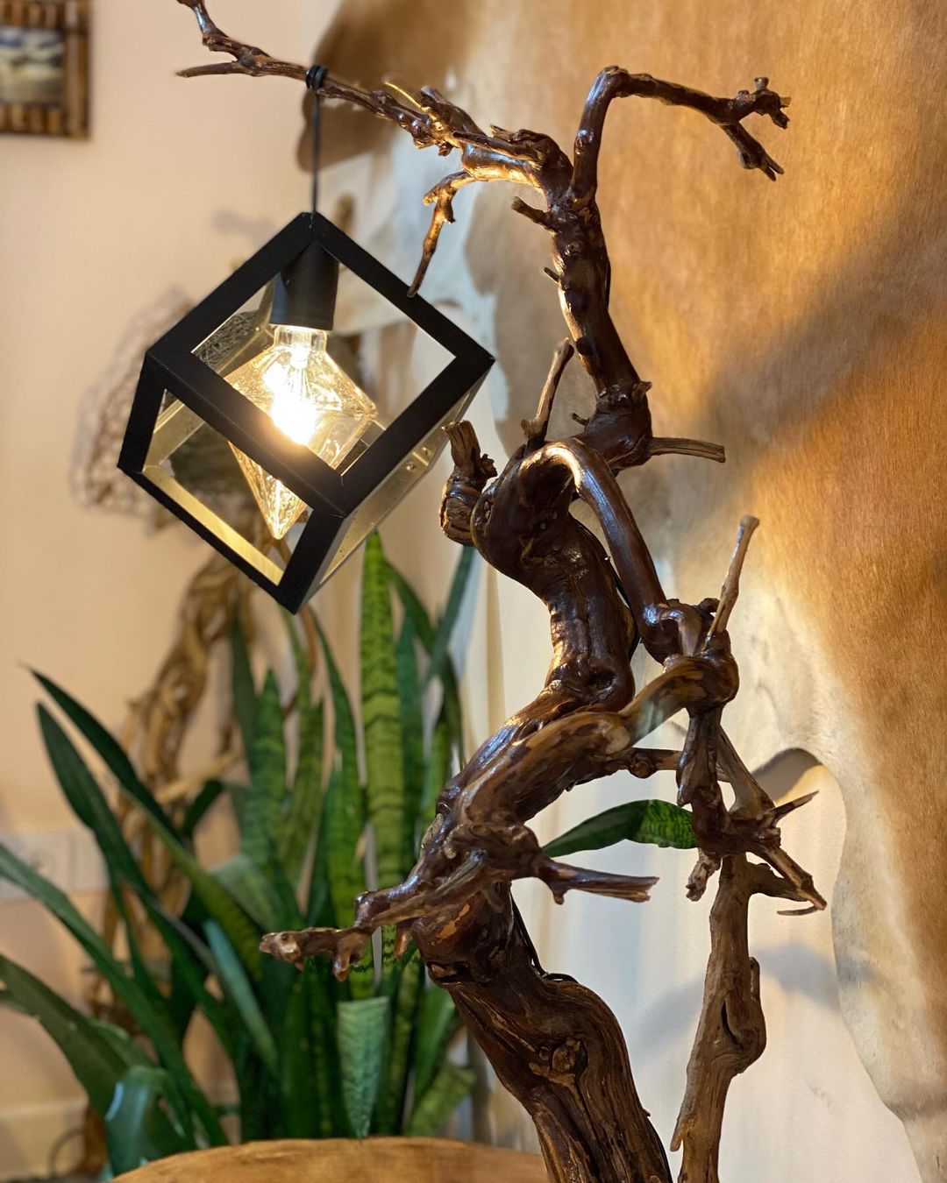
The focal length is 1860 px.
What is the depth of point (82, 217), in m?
2.181
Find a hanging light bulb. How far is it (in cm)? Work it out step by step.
Pixel: (301, 382)
Edges: (281, 536), (313, 245)
Apparent span = sqrt((313 - 281)**2 + (536 - 245)**2) = 293 px
Physical span ~ 19.8 cm
Distance from the camera = focal length * physical span / apparent span = 1860 * 19.8 / 293 = 125.7 cm
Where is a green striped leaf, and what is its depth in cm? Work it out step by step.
Pixel: (345, 825)
Edges: (316, 622), (355, 995)
Apparent span = sqrt((355 - 316)**2 + (995 - 622)**2) = 375 px
Physical span ~ 36.5 cm
Distance from the camera = focal length * physical span / apparent span = 1860 * 36.5 / 375 = 181.0 cm
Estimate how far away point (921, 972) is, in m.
1.120
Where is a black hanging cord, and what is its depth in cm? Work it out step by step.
Pixel: (314, 87)
Edges: (314, 213), (316, 67)
Apparent span = sqrt((316 - 314)**2 + (213 - 67)**2) = 146 px
Physical span ~ 9.4 cm
Distance from the camera = focal length * physical span / apparent span = 1860 * 9.4 / 146 = 119.8 cm
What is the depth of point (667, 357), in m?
1.386
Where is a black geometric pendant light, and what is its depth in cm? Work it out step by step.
Pixel: (289, 412)
Edges: (218, 547), (371, 256)
Apparent span = sqrt((371 - 218)**2 + (547 - 256)**2) = 329 px
Physical span ~ 22.1 cm
Distance from the camera = focal length * physical span / apparent span = 1860 * 22.1 / 329 = 124.9 cm
